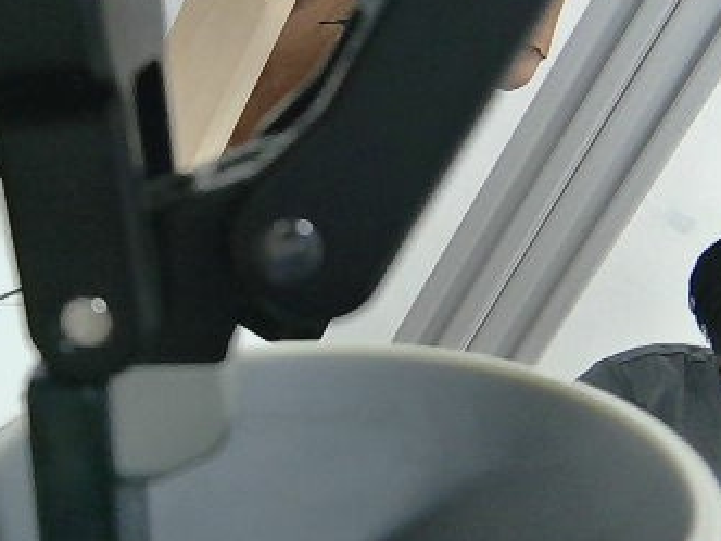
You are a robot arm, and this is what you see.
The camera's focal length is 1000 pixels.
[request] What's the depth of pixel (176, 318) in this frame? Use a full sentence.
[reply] The distance from the camera to pixel (176, 318) is 8.4 centimetres.
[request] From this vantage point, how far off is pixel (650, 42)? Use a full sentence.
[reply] Pixel (650, 42) lies at roughly 43.6 centimetres from the camera.
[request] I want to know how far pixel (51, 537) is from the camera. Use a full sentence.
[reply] Seen from the camera, pixel (51, 537) lies at a depth of 8.9 centimetres.
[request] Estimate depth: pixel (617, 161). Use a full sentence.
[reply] The z-distance from the camera to pixel (617, 161) is 44.7 centimetres.
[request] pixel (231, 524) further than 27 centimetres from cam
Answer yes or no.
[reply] no
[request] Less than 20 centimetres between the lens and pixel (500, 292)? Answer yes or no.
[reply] no
